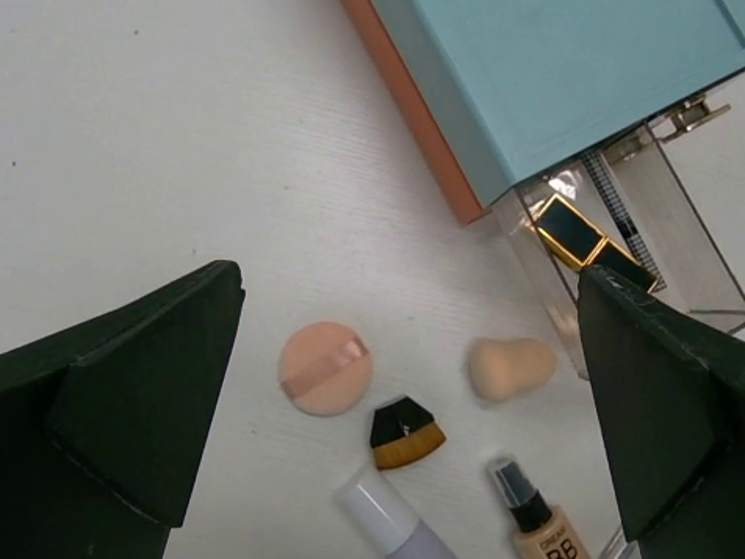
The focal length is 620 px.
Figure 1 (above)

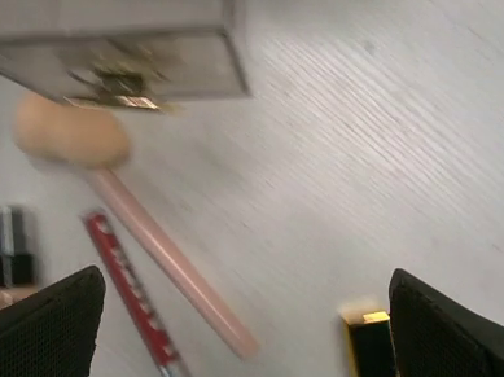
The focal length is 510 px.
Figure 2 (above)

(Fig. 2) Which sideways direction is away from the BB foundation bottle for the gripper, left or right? Right.
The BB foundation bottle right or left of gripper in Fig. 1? Right.
